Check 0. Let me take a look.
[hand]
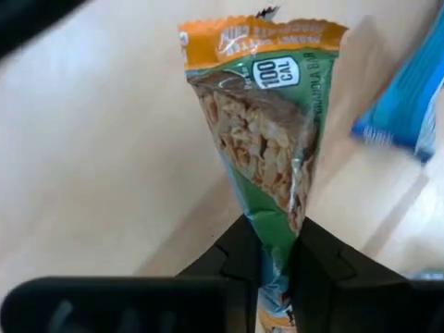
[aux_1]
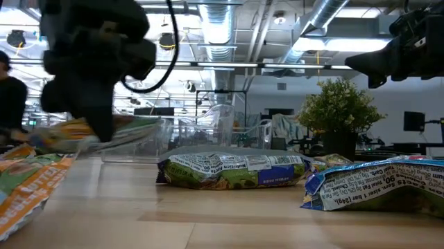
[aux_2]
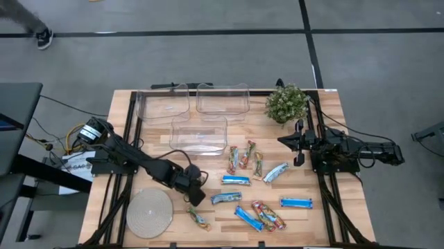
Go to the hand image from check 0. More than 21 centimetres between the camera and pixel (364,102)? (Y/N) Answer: N.
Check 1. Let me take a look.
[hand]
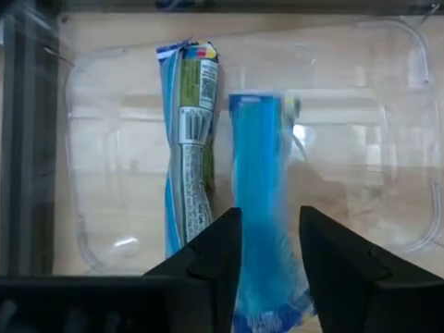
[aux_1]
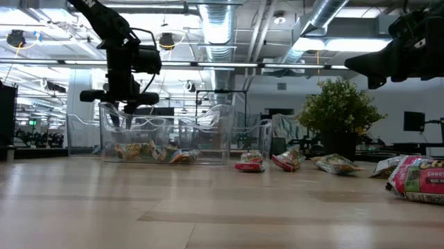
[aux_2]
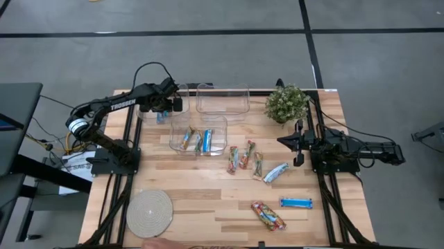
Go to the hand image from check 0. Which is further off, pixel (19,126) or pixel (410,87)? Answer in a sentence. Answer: It would be pixel (410,87).
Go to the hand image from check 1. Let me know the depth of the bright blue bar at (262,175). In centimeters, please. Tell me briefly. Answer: Depth: 12.7 centimetres.
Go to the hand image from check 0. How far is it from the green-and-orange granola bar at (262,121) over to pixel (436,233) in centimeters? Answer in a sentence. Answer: That's roughly 17.4 centimetres.
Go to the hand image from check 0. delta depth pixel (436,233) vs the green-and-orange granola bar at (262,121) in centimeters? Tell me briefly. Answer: About 10.8 centimetres.
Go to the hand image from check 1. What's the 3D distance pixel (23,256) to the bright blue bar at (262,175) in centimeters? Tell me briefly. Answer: Straight line: 15.6 centimetres.
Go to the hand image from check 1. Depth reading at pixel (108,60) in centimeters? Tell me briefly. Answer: Around 19.3 centimetres.
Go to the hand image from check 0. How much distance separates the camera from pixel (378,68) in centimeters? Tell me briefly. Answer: 15.3 centimetres.
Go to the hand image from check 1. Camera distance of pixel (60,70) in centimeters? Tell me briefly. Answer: About 19.6 centimetres.
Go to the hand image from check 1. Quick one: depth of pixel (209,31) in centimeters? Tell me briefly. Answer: Looks like 18.6 centimetres.
